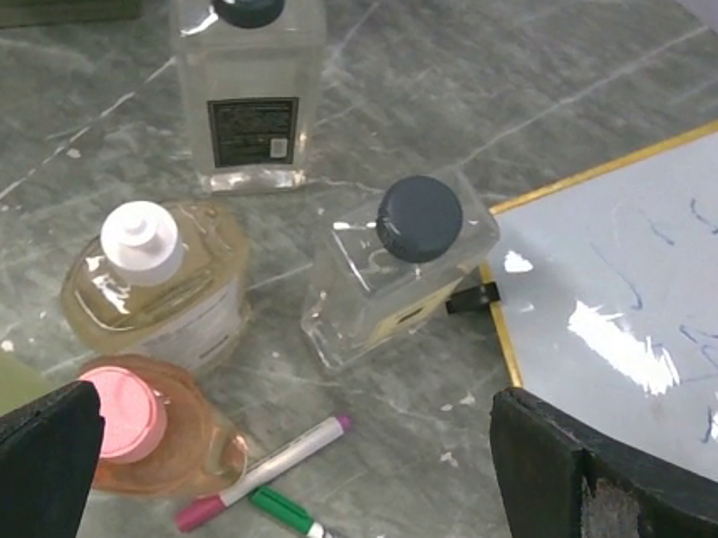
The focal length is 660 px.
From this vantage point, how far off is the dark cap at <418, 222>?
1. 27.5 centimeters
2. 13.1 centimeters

1.

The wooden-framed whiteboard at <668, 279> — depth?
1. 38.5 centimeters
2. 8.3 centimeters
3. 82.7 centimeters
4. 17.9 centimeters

1.

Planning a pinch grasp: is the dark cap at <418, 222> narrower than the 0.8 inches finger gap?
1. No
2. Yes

1.

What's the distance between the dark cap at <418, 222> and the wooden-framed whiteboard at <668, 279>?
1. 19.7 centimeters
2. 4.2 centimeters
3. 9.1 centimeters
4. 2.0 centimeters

1.

